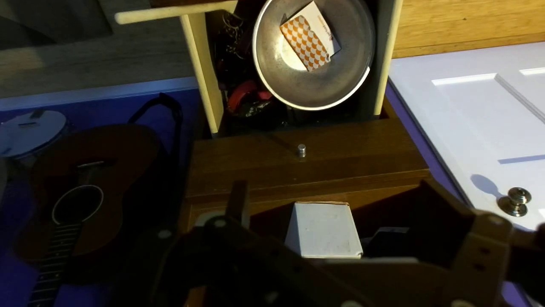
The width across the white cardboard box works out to 9.8cm.
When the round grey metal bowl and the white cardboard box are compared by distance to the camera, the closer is the white cardboard box.
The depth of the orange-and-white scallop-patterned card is 53.0cm.
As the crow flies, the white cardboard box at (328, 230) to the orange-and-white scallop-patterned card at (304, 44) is 30.9cm.
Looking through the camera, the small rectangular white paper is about 52.5cm away.
